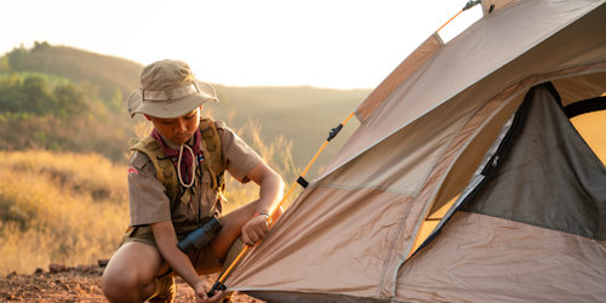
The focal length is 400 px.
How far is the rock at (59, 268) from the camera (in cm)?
329.3
